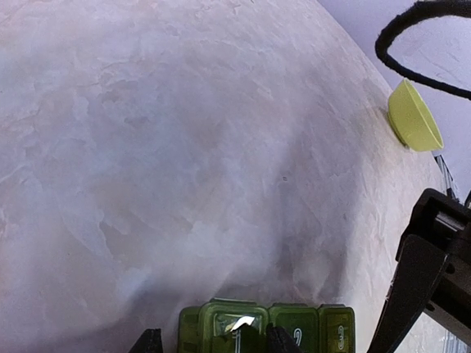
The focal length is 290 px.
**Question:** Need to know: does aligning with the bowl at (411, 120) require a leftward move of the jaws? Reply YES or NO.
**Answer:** NO

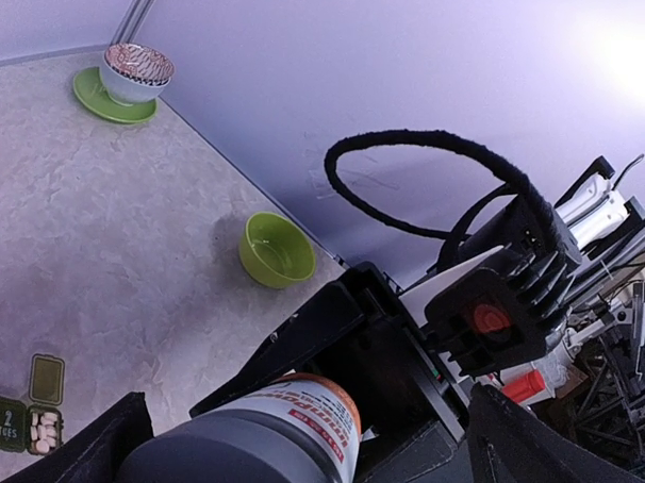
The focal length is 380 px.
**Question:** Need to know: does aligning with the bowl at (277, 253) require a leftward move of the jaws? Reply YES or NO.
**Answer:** YES

